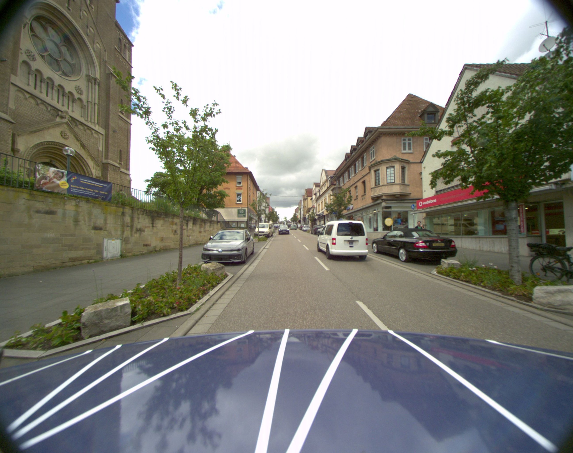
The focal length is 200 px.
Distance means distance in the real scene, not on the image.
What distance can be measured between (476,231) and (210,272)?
13.8 metres

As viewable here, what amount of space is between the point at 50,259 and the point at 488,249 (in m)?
18.9

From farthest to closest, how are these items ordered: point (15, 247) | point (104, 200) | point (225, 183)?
point (225, 183) → point (104, 200) → point (15, 247)

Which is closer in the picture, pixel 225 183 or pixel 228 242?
pixel 228 242

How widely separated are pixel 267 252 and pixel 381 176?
1350 cm

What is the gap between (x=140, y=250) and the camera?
1033 centimetres

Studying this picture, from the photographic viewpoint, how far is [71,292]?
5.08 m

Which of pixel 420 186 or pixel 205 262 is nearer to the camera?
pixel 205 262

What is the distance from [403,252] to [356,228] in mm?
2224

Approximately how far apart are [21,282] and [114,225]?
3663 millimetres

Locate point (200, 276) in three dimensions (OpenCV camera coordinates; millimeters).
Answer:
(-2690, 1463, 6212)

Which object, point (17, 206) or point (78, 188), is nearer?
point (17, 206)

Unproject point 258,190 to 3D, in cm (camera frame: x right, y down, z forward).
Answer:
(-734, -961, 5033)

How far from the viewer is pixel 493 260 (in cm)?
871

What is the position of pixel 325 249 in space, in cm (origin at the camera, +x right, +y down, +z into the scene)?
(184, 99, 982)

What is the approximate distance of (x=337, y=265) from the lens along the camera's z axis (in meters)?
8.51

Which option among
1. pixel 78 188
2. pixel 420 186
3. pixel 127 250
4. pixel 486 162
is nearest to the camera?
pixel 486 162

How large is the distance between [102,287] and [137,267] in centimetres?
288

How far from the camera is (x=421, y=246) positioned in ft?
25.3

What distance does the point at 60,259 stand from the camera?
7032 millimetres

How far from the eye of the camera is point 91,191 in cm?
821

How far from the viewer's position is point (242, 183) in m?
37.1

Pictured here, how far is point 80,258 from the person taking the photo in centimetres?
764
